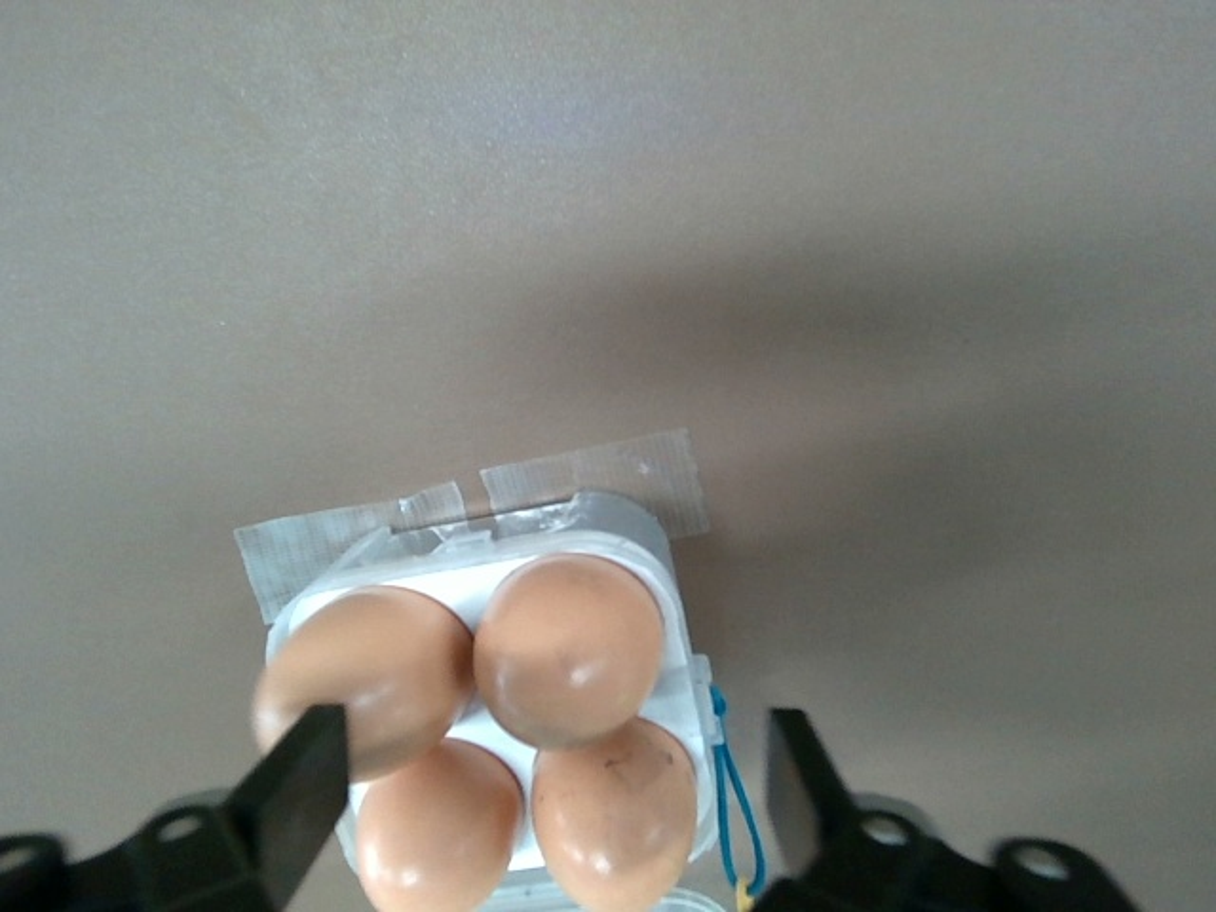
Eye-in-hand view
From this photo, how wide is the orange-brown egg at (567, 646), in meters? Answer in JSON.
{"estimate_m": 0.039}
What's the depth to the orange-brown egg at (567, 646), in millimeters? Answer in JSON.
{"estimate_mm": 145}
